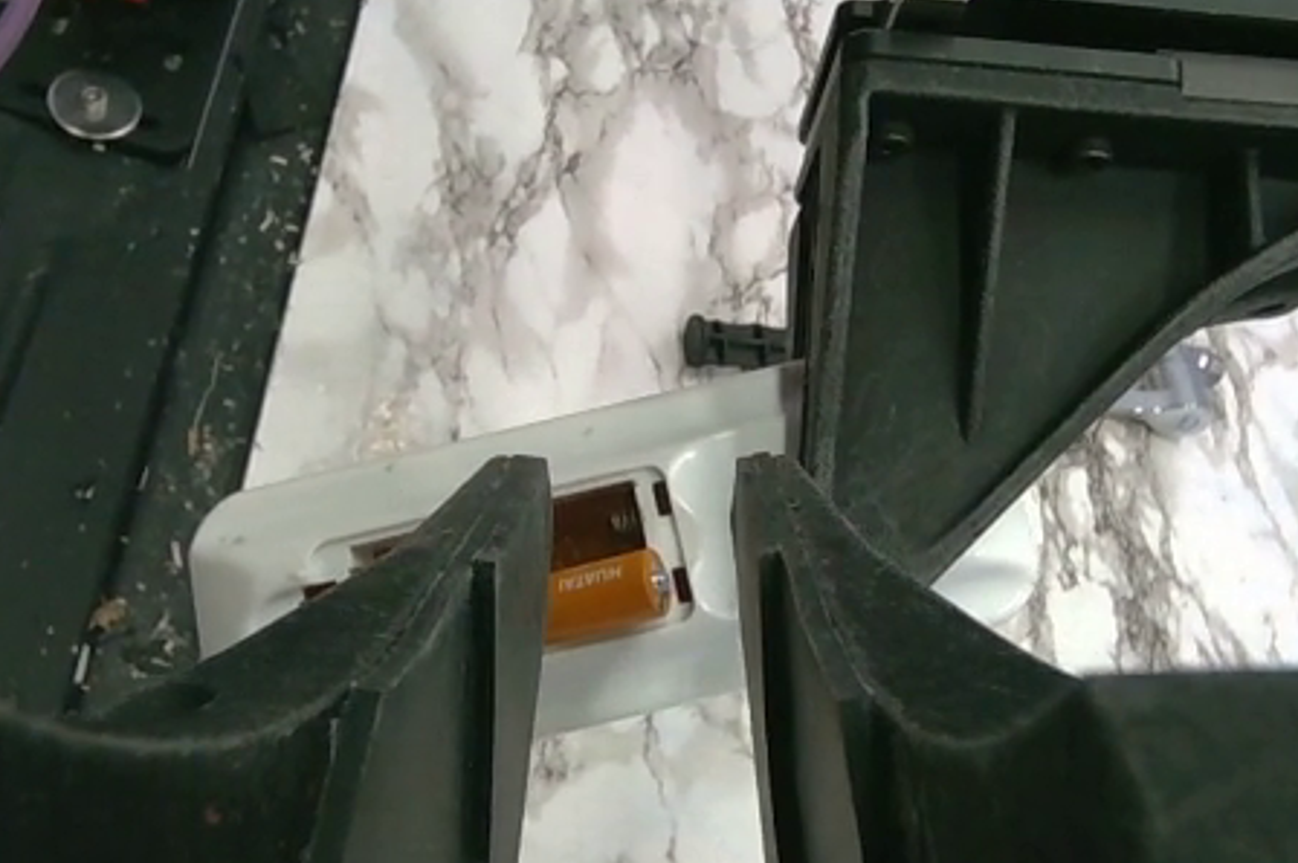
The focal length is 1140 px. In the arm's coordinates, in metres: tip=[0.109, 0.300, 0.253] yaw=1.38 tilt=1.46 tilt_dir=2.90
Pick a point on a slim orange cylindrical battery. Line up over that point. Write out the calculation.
Slim orange cylindrical battery: at (618, 595)
Where the gripper would land: (283, 803)
Error right in the picture ~ 0.007 m
Error up in the picture ~ -0.007 m, ignoring height (the point only appears above the landing spot because of the viewpoint)
Picture right, in the arm's axes = (cos(yaw), sin(yaw)) = (cos(1.38), sin(1.38)) = (0.190, 0.982)
Picture up, in the arm's axes = (-sin(yaw), cos(yaw)) = (-0.982, 0.190)
Move = error right * picture right + error up * picture up = 0.007 * (0.190, 0.982) + (-0.007) * (-0.982, 0.190) = (0.008, 0.006) m
New position = tip + move = (0.109, 0.300) + (0.008, 0.006) = (0.117, 0.306) m
Distance to move = sqrt(0.008**2 + 0.006**2) = 0.010 m
Lined up before moving (within 0.02 m)? 0.010 < 0.02, so yes
